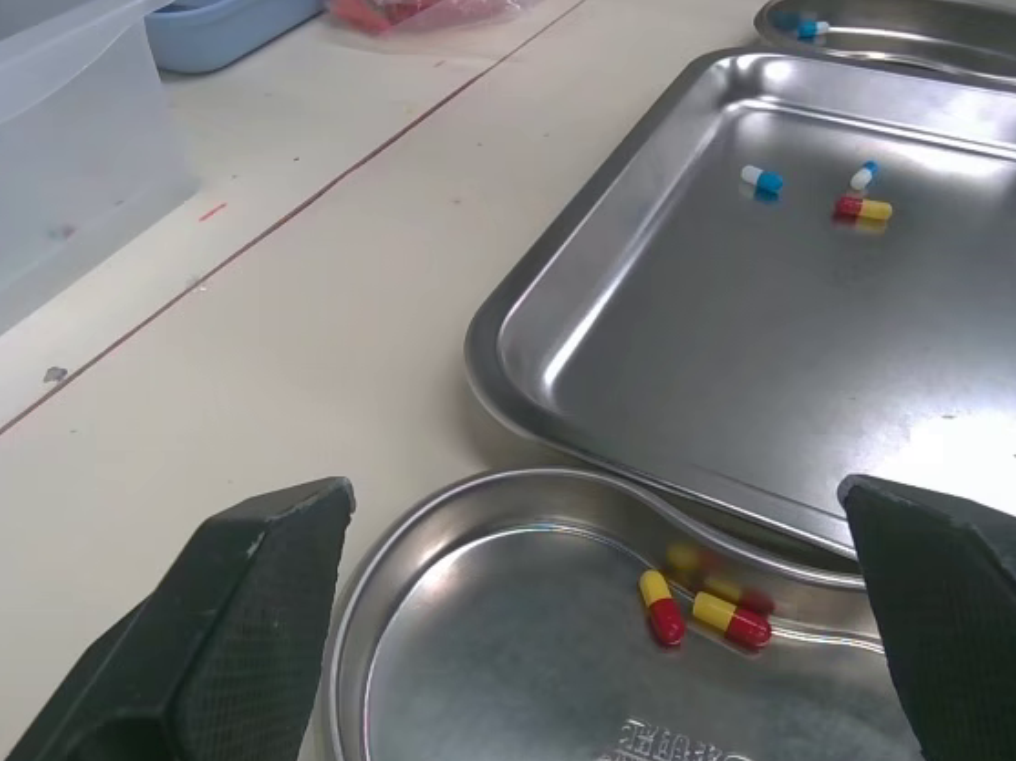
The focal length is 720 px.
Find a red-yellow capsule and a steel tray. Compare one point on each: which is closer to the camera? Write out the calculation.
Red-yellow capsule: at (666, 617), depth ≈ 18.6 cm
Steel tray: at (710, 342), depth ≈ 26.3 cm
Depths: 18.6 < 26.3
Answer: red-yellow capsule
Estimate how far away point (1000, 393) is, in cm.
24.3
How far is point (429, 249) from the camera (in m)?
0.299
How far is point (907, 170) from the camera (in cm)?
33.9
